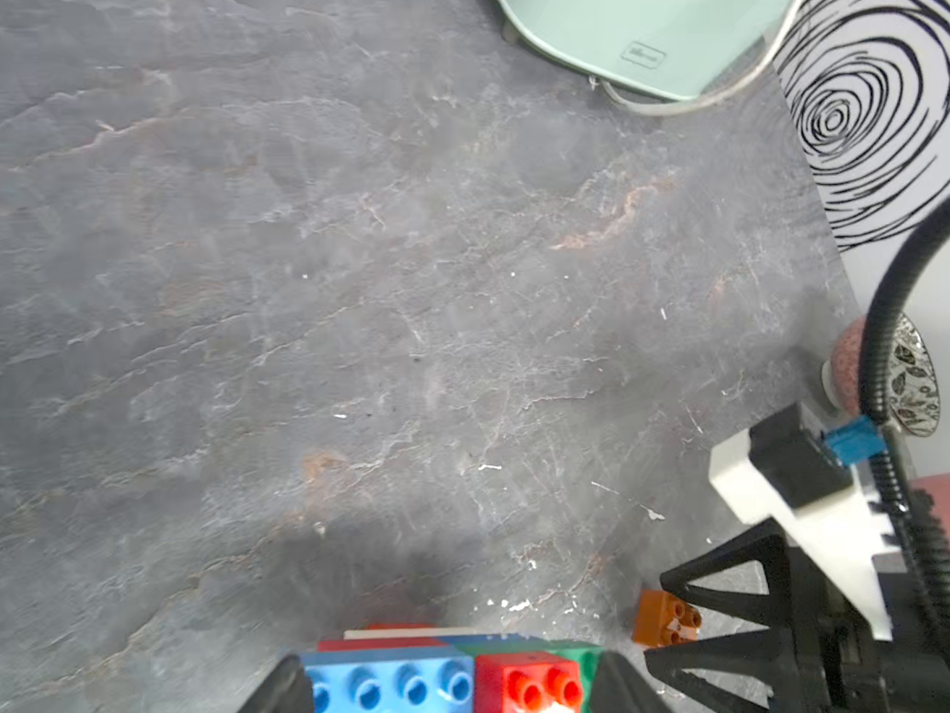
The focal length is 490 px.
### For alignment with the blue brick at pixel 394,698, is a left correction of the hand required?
Yes.

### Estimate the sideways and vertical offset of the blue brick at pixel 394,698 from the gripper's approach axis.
1.8 cm left, then 6.5 cm down.

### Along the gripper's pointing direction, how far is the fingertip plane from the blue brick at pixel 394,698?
3.7 cm.

